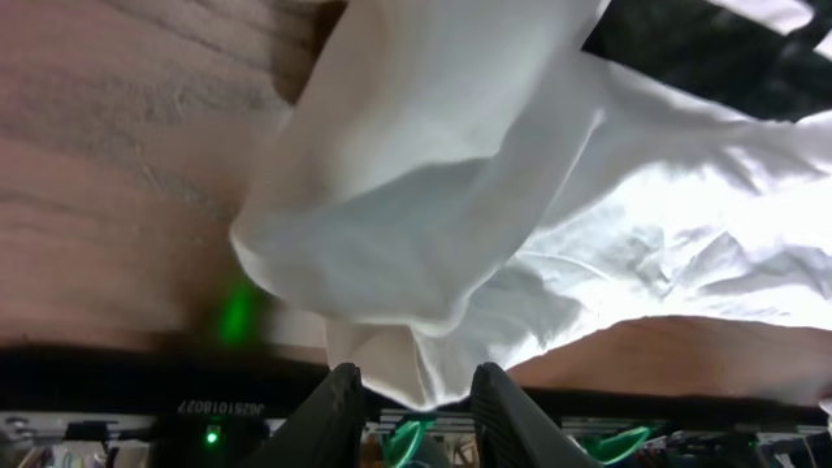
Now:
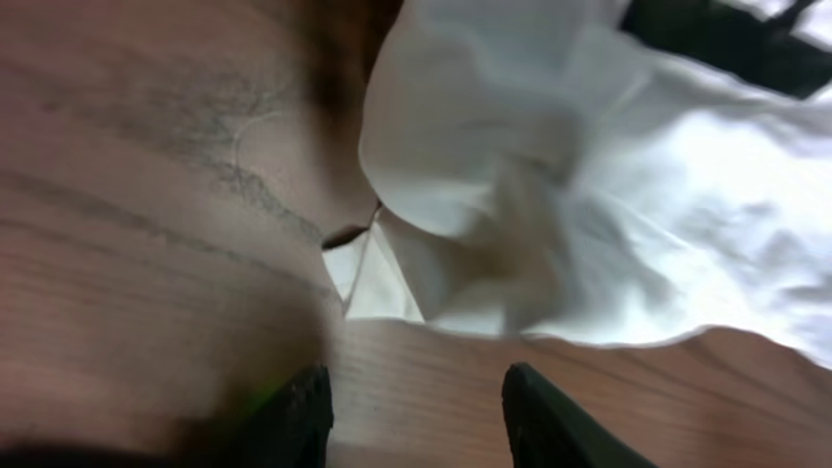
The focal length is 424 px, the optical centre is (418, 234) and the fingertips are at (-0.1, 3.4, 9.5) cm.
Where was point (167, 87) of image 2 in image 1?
[41, 93]
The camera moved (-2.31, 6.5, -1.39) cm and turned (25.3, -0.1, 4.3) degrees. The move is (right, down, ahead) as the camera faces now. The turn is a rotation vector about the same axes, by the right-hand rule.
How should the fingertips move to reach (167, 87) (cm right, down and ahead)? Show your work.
In image 1: (41, 93)
Lens distortion: small
Corrected for the turn = (41, 93) rotated by (-25.3, 0.1, -4.3) degrees = (52, 313)
Shift in y = 313 - 87 = 226 px
Pixels from centre = 313 - 234 = 79 px
Depth = (focal length * move down - pixels from centre * move ahead) / shift = (424 * 6.5 - 79 * (-1.39)) / 226 = (2756 - (-109.81)) / 226 = 2865.81 / 226 = 12.7 cm
Right of the camera = (x - centre x) * depth / focal length = (167 - 418) * 12.7 / 424 = -7.5 cm
Down from the camera = (y - centre y) * depth / focal length = (87 - 234) * 12.7 / 424 = -4.4 cm
From the fingertips = (right, down, depth) - fingertips = (-7.5, -4.4, 12.7) - (-0.1, 3.4, 9.5) = (-7.4, -7.8, 3.2) cm
Between the fingers? no
